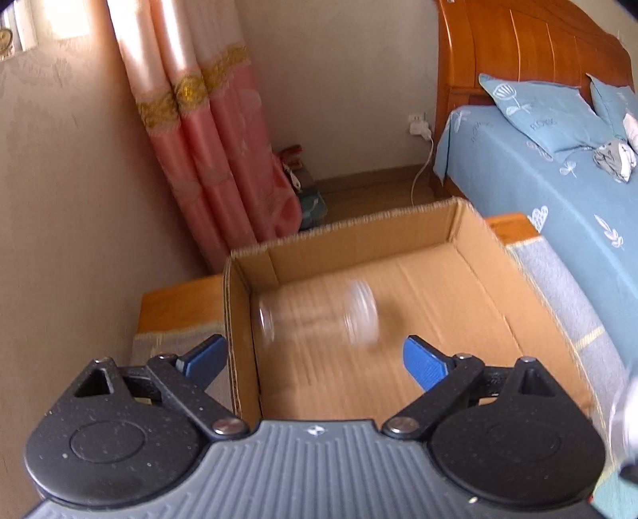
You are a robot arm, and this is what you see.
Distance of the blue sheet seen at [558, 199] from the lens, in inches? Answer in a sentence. From where the picture was taken, the blue sheet seen at [558, 199] is about 21.7 in away.
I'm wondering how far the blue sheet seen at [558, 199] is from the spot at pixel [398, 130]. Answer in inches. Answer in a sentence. The actual distance between the spot at pixel [398, 130] and the blue sheet seen at [558, 199] is close to 31.7 in.
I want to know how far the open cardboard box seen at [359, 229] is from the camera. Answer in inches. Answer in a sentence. From where the picture was taken, the open cardboard box seen at [359, 229] is about 11.1 in away.
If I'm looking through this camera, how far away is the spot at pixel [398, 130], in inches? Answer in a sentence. Seen from the camera, the spot at pixel [398, 130] lies at a depth of 46.6 in.
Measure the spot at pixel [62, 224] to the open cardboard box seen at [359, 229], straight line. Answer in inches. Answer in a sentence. The vector from the spot at pixel [62, 224] to the open cardboard box seen at [359, 229] has a length of 12.4 in.
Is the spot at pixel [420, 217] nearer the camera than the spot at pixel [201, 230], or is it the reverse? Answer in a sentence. Of the spot at pixel [420, 217] and the spot at pixel [201, 230], the shallower in depth is the spot at pixel [420, 217].
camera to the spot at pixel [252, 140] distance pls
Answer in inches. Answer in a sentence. The range from the camera to the spot at pixel [252, 140] is 29.2 in.
